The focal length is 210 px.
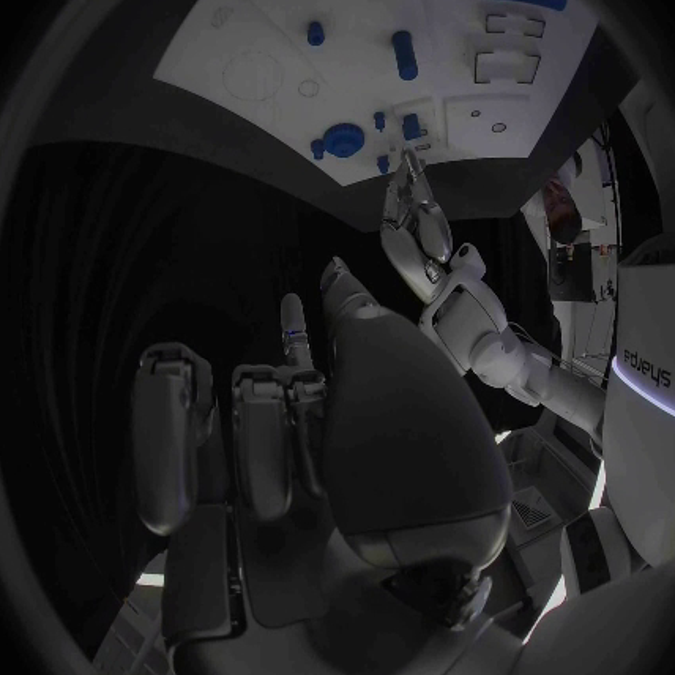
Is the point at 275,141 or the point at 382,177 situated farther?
the point at 382,177

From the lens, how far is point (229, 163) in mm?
291

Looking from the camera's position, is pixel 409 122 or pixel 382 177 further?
pixel 382 177

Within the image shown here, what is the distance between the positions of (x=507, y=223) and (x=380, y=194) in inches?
42.34

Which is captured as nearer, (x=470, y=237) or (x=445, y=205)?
(x=445, y=205)

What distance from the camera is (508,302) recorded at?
106.2cm

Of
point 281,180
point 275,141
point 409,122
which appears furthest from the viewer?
point 281,180

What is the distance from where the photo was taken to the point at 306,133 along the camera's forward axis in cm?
25.3

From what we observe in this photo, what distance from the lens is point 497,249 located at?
1.020 metres

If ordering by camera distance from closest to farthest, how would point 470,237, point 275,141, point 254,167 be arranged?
point 275,141
point 254,167
point 470,237

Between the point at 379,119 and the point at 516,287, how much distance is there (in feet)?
4.430

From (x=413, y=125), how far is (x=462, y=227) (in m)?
1.050

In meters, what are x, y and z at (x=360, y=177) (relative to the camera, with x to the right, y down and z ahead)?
(0.047, -0.274, 0.402)

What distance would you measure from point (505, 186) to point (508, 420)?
4.244ft

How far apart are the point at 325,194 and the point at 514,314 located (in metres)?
1.309

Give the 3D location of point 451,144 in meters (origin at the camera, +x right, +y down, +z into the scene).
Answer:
(0.183, -0.254, 0.260)

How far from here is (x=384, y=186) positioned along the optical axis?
1.486ft

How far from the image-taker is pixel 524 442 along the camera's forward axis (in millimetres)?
2058

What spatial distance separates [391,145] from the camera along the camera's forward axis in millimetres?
287

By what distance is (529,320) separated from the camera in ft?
3.470

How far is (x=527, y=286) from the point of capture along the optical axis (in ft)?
3.366

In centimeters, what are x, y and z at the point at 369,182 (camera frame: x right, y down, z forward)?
(7.2, -28.5, 43.2)

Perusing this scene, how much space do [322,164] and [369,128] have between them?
0.120 meters
